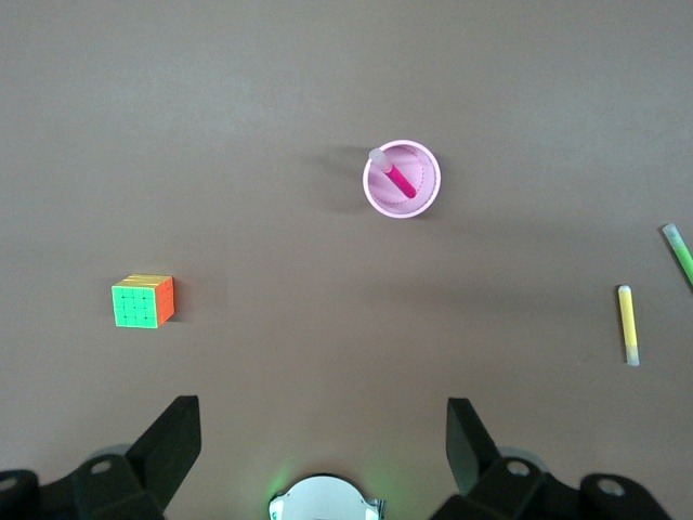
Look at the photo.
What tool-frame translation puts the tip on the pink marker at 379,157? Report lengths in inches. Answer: 1.7 inches to the right; 6.1 inches up; 12.6 inches forward
